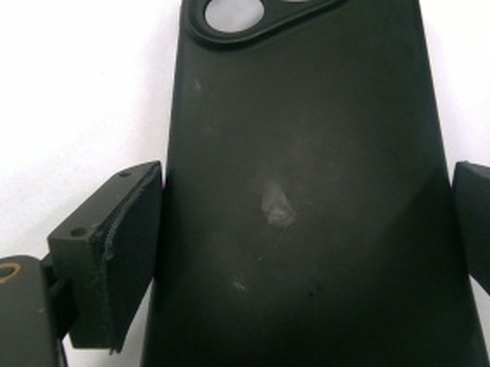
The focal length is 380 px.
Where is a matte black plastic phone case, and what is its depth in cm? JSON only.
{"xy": [311, 286], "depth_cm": 8.3}
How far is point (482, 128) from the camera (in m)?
0.13
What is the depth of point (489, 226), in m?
0.08
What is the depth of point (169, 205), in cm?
9.3
